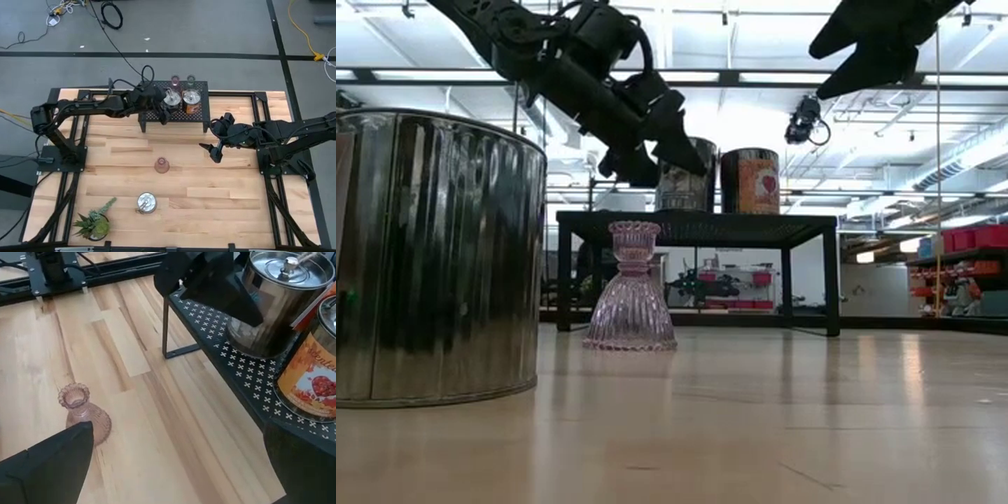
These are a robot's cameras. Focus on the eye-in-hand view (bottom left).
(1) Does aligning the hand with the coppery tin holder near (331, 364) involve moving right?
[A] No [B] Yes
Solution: B
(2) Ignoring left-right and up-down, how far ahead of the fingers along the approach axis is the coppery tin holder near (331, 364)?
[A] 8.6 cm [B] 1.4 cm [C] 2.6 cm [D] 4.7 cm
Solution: A
